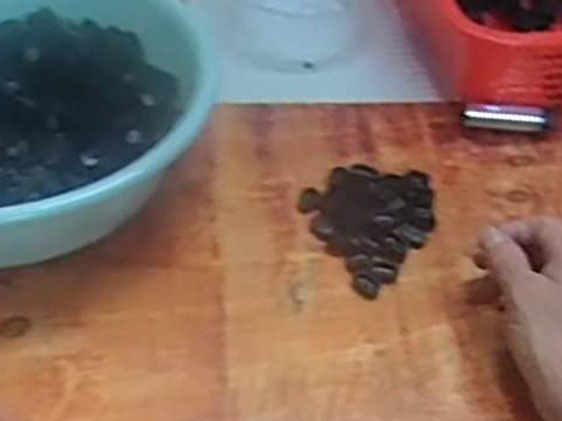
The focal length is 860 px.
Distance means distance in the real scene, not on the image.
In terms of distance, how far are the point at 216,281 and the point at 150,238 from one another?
58 millimetres

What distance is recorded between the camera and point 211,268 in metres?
0.60

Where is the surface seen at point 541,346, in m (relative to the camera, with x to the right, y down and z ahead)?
(0.152, 0.079, 0.503)

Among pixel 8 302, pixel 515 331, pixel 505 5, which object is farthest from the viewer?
pixel 505 5

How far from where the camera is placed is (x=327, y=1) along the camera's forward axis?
2.852ft

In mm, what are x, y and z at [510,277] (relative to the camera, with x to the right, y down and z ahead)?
(140, 41, 523)

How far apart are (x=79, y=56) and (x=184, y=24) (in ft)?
0.32

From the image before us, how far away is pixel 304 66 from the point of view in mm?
786

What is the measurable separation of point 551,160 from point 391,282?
0.20m

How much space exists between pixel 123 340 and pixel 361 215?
0.642ft

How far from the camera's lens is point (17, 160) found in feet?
2.09

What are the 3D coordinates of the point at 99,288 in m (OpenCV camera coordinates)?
(-0.121, 0.052, 0.574)

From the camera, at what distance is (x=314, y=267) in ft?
1.99

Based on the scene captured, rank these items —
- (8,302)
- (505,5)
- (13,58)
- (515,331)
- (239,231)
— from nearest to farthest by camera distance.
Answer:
(515,331)
(8,302)
(239,231)
(13,58)
(505,5)

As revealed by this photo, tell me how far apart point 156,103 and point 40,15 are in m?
0.14

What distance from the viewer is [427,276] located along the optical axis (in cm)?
60.5

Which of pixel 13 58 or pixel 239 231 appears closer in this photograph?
pixel 239 231

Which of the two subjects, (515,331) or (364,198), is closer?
(515,331)

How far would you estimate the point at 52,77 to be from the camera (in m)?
0.68

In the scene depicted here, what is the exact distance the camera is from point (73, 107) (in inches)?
26.15

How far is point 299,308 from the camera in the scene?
580 mm

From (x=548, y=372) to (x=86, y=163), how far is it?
13.71 inches

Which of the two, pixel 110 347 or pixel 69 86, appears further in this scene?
pixel 69 86
